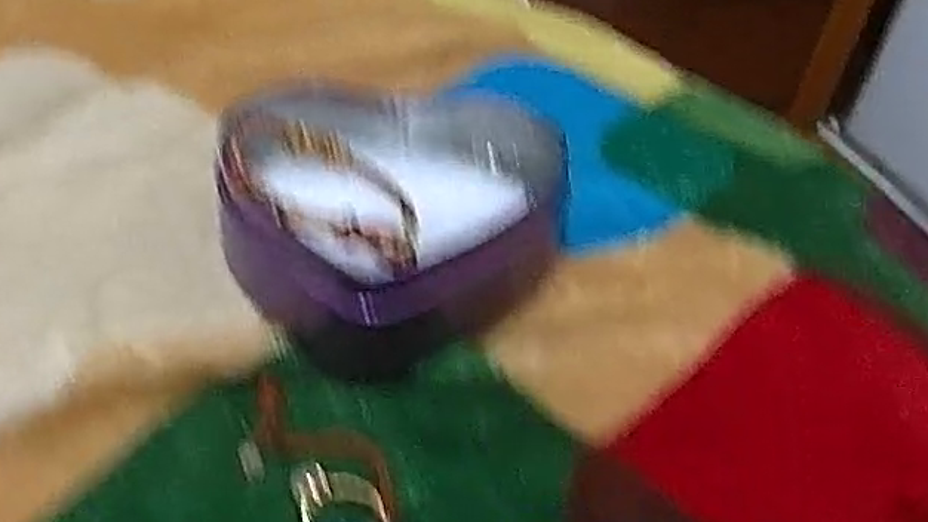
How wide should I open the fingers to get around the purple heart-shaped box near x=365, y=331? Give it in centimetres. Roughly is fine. It's about 9 centimetres across.
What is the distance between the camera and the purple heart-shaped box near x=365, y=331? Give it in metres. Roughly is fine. Estimated at 0.22 metres.
